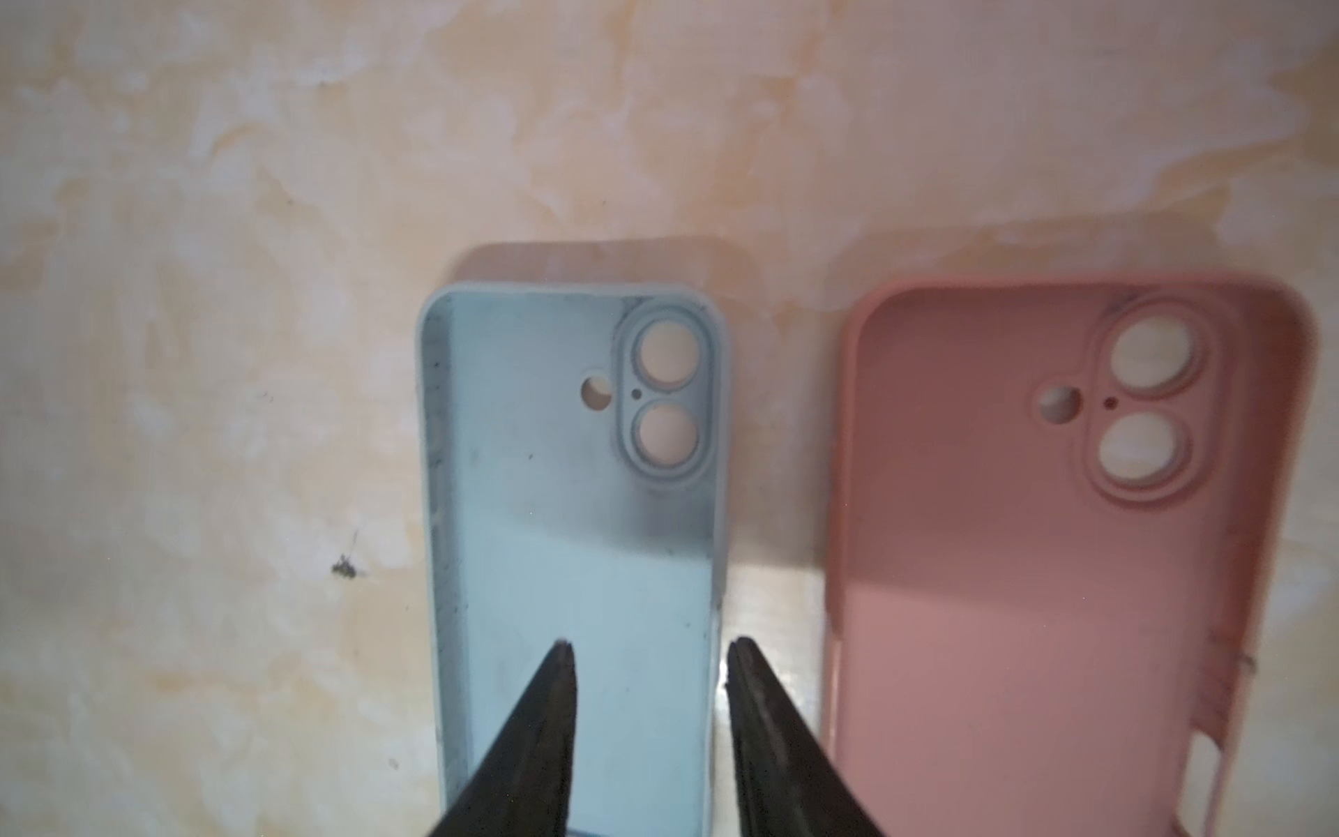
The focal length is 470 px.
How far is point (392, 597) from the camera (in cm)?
13.3
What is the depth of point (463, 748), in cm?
13.4
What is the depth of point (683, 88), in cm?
9.9
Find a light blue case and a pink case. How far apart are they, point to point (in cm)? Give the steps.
Light blue case: at (580, 542), depth ≈ 11.7 cm
Pink case: at (1051, 542), depth ≈ 9.6 cm
Difference across the image ≈ 10.0 cm
Depth difference = 11.7 − 9.6 = 2.1 cm
Distance = √(difference across the image² + depth difference²) = √(10.0² + 2.1²) = 10.2 cm
